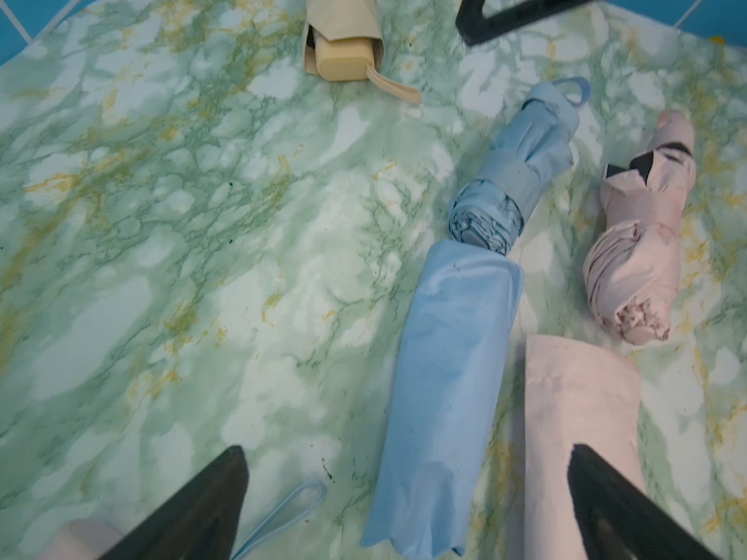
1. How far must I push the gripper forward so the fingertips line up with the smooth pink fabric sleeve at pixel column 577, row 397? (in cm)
8.1 centimetres along the approach axis.
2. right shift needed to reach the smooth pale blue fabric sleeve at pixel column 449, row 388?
Yep.
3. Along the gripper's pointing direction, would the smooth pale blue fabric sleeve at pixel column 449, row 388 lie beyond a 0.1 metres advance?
Nope.
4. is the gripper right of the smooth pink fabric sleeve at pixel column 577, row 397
Nope.
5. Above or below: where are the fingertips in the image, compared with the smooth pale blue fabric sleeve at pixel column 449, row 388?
The fingertips appear below the smooth pale blue fabric sleeve at pixel column 449, row 388 in the image.
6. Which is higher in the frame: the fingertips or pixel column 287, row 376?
In the frame, pixel column 287, row 376 appears higher than the fingertips.
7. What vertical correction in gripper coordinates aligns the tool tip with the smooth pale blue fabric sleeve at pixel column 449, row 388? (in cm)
It's 4.4 centimetres down in the gripper's frame.
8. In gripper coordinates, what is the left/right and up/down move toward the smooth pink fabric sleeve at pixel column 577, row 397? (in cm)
Shift 10.4 centimetres right and 6.0 centimetres down.
